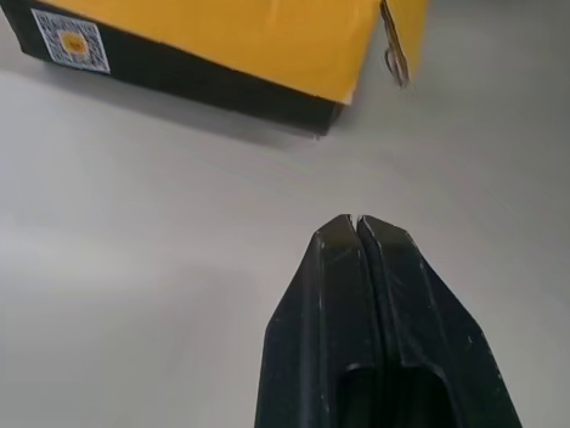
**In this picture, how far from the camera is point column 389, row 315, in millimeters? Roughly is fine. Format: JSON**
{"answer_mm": 65}

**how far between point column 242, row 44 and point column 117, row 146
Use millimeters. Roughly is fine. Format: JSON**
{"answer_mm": 63}

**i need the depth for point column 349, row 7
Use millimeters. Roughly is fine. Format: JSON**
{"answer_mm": 140}

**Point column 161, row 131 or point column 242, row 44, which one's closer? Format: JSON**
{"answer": "point column 242, row 44"}

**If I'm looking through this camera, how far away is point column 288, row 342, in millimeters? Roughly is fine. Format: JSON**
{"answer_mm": 66}

